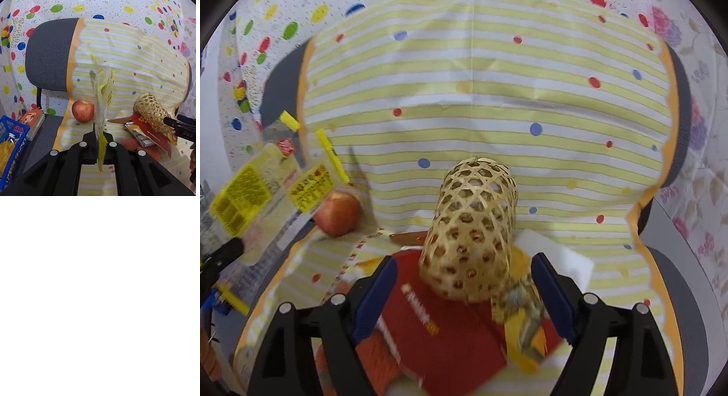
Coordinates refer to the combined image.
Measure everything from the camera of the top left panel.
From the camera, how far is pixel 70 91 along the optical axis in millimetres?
305

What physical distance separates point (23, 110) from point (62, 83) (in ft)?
1.15

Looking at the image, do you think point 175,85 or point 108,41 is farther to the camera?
point 175,85

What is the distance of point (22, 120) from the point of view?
211 mm

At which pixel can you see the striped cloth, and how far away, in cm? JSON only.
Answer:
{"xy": [134, 63], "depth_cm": 26.5}

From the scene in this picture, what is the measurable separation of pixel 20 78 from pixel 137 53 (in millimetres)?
502

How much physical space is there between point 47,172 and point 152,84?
1.208 feet

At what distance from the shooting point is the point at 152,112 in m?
0.24

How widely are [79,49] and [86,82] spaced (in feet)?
0.36

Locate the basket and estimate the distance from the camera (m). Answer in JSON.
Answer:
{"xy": [150, 111], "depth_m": 0.253}

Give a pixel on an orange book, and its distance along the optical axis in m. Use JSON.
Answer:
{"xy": [32, 120], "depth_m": 0.210}

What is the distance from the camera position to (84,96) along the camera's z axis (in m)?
0.31

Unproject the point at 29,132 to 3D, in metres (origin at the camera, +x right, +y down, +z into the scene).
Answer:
(-0.181, 0.087, 0.184)

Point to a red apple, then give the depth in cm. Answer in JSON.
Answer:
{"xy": [82, 110], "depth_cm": 27.1}

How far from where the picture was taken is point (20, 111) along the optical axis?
396mm

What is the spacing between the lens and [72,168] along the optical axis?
4.6cm

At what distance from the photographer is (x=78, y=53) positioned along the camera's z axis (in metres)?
0.26

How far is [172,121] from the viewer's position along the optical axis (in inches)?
6.12

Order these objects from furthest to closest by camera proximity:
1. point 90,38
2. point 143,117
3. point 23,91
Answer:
point 23,91 → point 143,117 → point 90,38

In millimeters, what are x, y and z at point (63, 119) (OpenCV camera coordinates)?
(-116, 71, 293)

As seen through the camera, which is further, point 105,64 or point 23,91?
point 23,91
